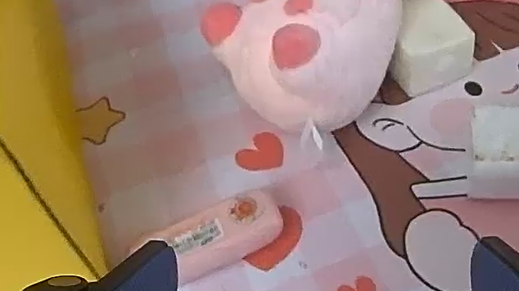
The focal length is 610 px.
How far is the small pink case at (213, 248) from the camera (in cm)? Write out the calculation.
Physical size ≈ 2.5 cm
Endpoints: (197, 214), (222, 267)
Apparent size = √((222 - 197)² + (267 - 214)²) = 59 px
Depth = focal length × physical size / apparent size = 610 × 2.5 / 59 = 25.8 cm
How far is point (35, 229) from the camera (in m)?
0.191
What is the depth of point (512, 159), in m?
0.258
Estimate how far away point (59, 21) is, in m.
0.374
